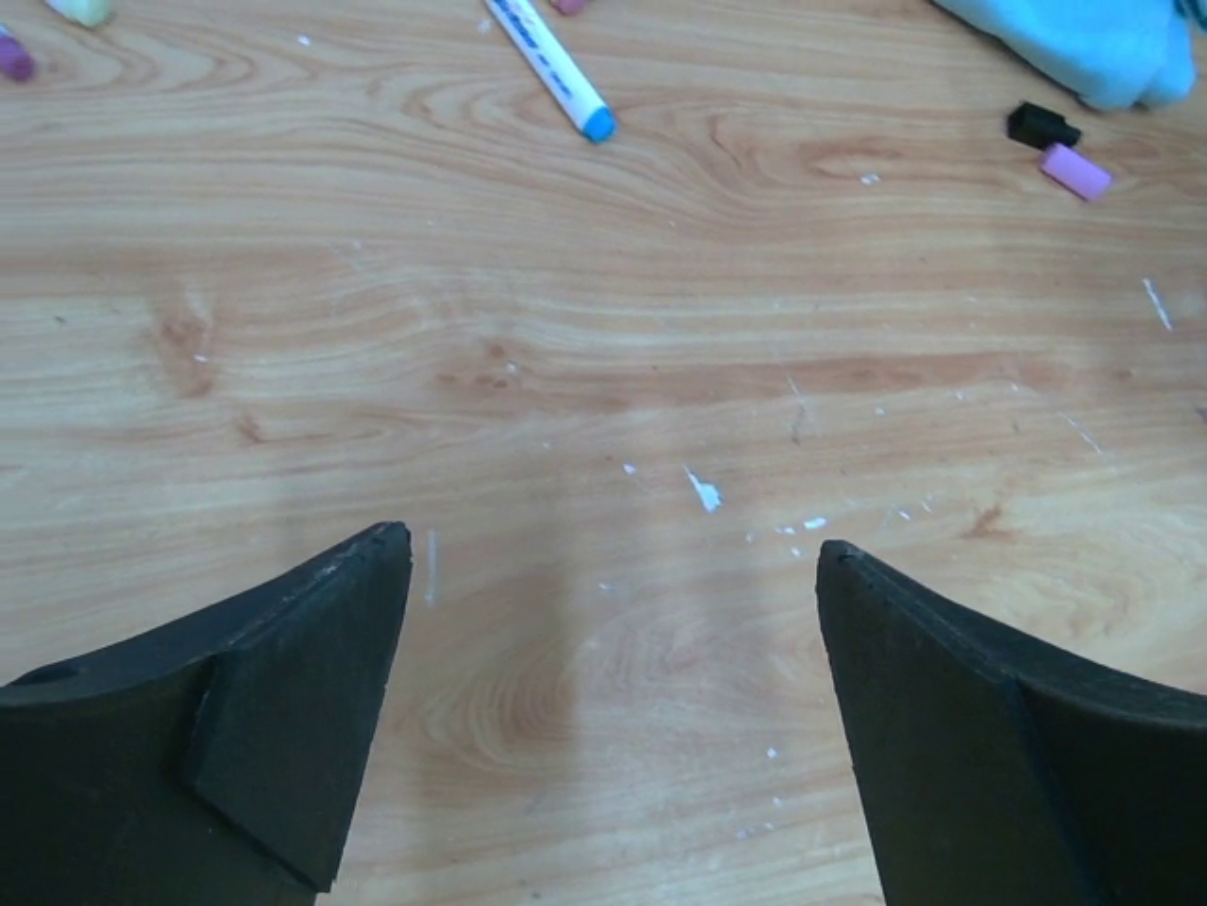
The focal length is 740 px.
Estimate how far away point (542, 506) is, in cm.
23.5
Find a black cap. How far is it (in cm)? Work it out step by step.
Pixel: (1038, 127)
Edges: (1010, 117), (1075, 141)
Apparent size = √((1075 − 1010)² + (141 − 117)²) = 69 px
Actual size ≈ 3.3 cm
Distance = focal length × actual size / apparent size = 740 × 3.3 / 69 = 35.4 cm
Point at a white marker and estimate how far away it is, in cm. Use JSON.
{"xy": [589, 102], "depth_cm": 26.4}
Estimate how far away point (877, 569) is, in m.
0.122
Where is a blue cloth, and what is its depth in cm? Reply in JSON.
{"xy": [1117, 51], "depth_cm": 33.2}
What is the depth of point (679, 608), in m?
0.240
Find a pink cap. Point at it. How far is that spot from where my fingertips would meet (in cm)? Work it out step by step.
Where the fingertips would meet: at (611, 551), depth ≈ 14.9 cm
Pink cap: at (1079, 174), depth ≈ 33.3 cm
Ahead = object depth − fingertip depth = 33.3 − 14.9 = 18.4 cm
Right of the fingertips ≈ 21.3 cm
Down from the fingertips ≈ -14.9 cm
Straight-line distance = √(ahead² + right² + down²) = √(18.4² + 21.3² + (-14.9)²) = 31.8 cm
